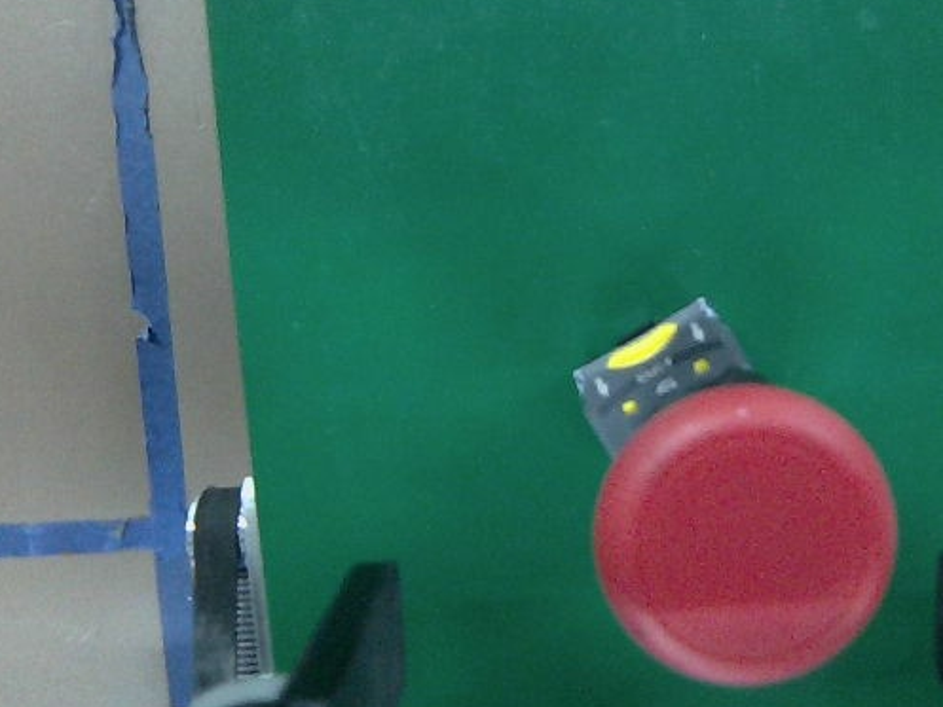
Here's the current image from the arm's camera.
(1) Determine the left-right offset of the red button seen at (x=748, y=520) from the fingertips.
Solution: right 0.5 inches
